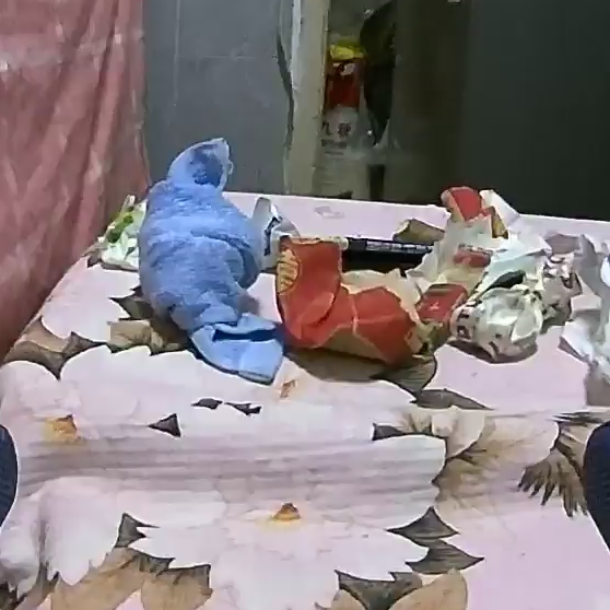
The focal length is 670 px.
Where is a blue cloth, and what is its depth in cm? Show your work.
Position in the image: (198, 248)
Endpoints: (140, 280), (261, 256)
Apparent size = sqrt((261 - 140)^2 + (280 - 256)^2) = 123 px
Actual size: about 5.9 cm
Distance = focal length * actual size / apparent size = 670 * 5.9 / 123 = 32.1 cm
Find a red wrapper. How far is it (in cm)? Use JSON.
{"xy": [345, 311], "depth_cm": 29.3}
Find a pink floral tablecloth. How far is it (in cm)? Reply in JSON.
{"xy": [354, 600], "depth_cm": 18.1}
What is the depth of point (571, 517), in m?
0.219
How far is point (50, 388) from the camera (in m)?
0.253
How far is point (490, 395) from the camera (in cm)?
27.5
